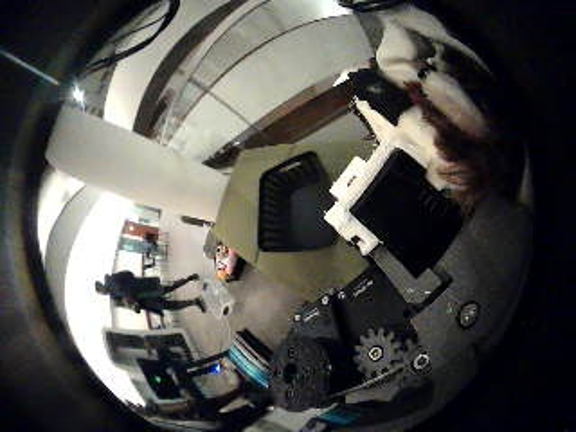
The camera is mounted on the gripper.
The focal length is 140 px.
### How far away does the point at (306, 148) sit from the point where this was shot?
Roughly 71.7 centimetres.

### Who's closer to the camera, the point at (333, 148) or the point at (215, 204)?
The point at (333, 148).

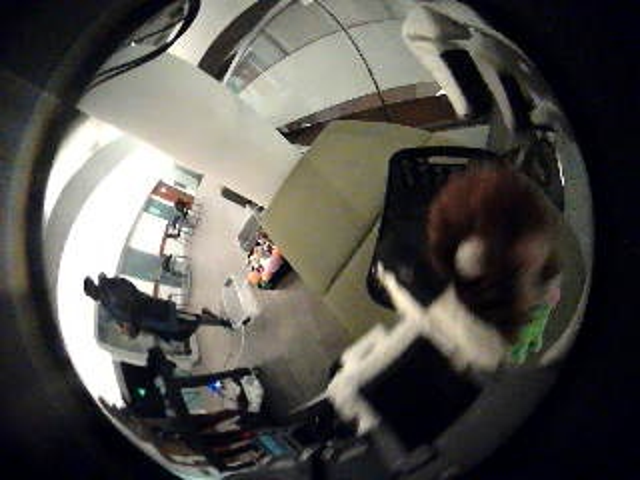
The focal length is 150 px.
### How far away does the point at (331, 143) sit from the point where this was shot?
Roughly 71.8 centimetres.

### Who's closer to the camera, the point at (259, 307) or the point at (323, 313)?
The point at (323, 313).

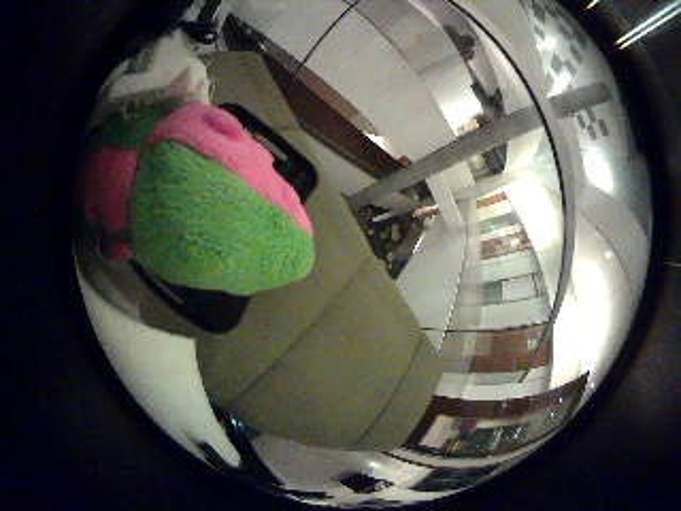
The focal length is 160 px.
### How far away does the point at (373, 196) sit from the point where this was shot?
Roughly 578.9 centimetres.

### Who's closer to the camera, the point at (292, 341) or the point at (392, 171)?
The point at (292, 341).

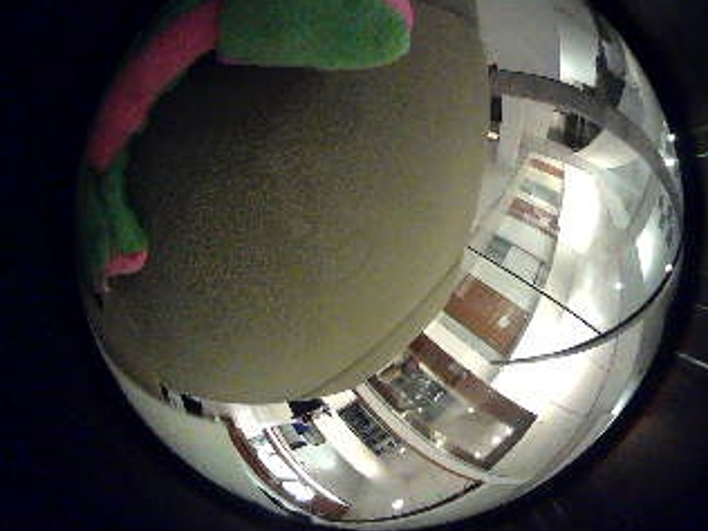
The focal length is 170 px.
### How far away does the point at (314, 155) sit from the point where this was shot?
Roughly 8.2 centimetres.

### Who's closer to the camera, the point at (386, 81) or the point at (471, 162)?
The point at (386, 81).

